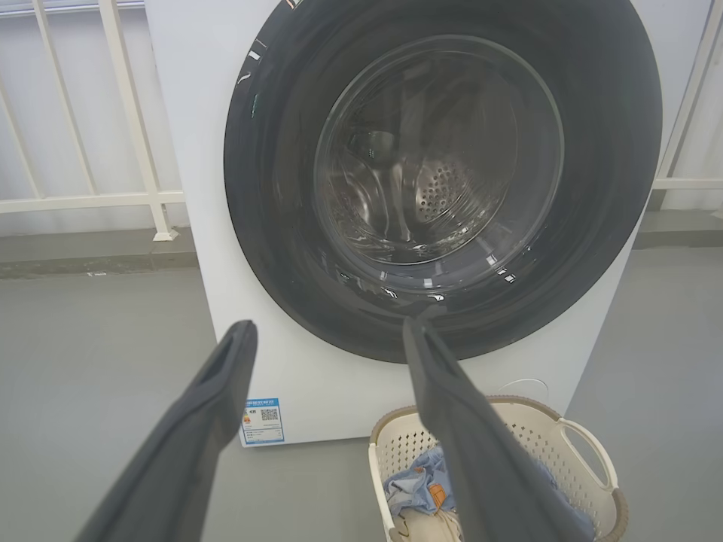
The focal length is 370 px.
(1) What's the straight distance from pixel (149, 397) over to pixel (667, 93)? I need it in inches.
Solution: ~37.0 inches
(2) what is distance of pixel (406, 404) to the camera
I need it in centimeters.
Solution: ~59.5 centimeters
